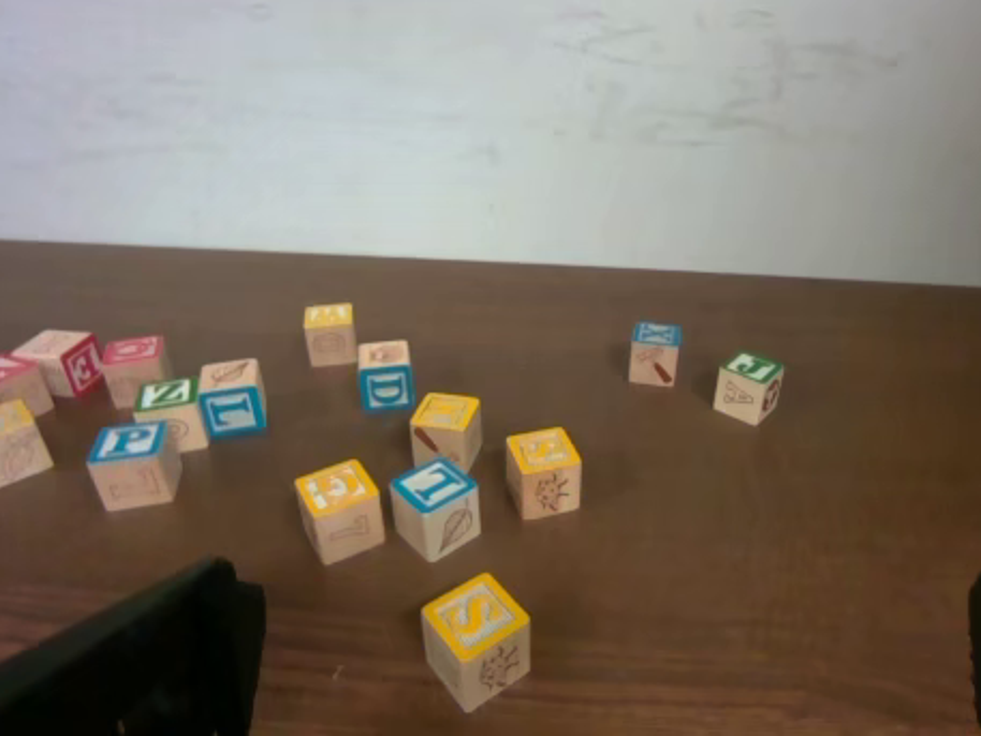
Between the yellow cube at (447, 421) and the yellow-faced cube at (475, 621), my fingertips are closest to the yellow-faced cube.
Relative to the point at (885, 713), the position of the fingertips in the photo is higher.
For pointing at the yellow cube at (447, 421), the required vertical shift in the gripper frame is down.
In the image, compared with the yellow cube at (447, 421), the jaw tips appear lower.
